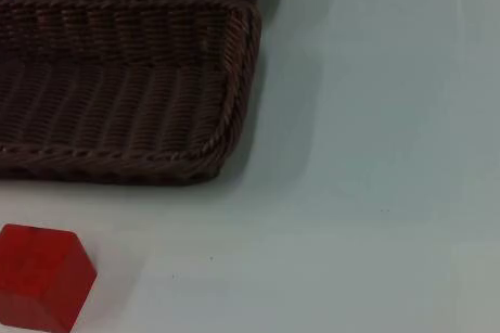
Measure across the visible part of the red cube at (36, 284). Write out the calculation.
Real span ≈ 6.6 cm
Opposite edges: (31, 329), (44, 229)
Apparent span = √((44 − 31)² + (329 − 229)²) = 101 px
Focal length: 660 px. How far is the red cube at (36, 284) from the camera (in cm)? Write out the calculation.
Distance = focal length × real span / apparent span = 660 × 6.6 / 101 = 43.1 cm
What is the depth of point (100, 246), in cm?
47.7
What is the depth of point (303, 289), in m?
0.449
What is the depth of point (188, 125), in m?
0.535
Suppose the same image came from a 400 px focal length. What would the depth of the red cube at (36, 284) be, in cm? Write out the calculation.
Distance = focal length × real span / apparent span = 400 × 6.6 / 101 = 26.1 cm
